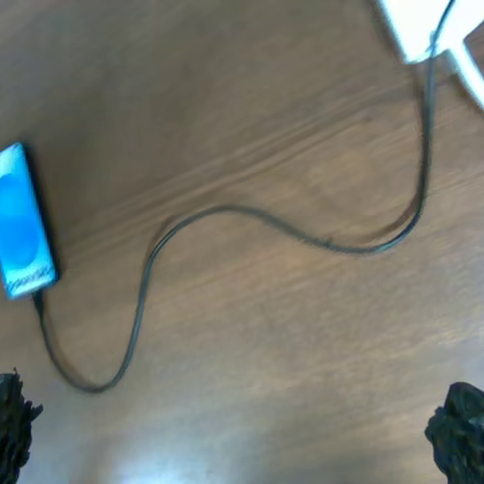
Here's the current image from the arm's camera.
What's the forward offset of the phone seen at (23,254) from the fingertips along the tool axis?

About 34.4 cm.

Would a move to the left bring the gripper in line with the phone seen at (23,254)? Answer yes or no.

yes

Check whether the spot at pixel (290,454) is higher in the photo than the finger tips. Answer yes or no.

No.

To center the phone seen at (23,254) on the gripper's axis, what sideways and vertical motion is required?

Left by 23.1 cm; down by 13.6 cm.

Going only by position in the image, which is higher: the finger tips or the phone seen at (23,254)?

The phone seen at (23,254).

